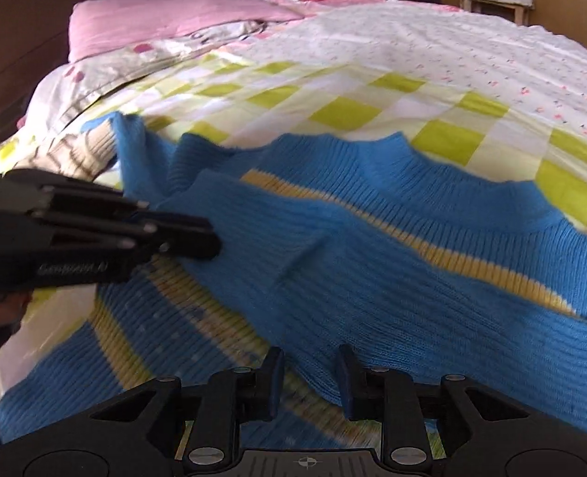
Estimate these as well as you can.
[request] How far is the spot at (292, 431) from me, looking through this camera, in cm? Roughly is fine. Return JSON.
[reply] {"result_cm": 14}
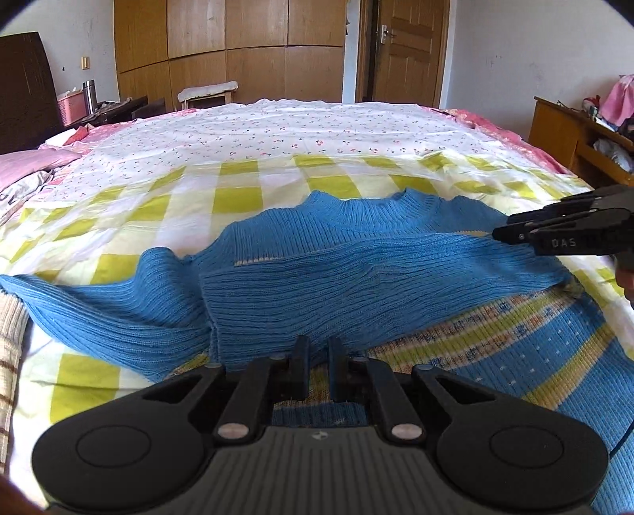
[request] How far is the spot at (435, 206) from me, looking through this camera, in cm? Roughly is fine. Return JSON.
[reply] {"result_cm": 31}
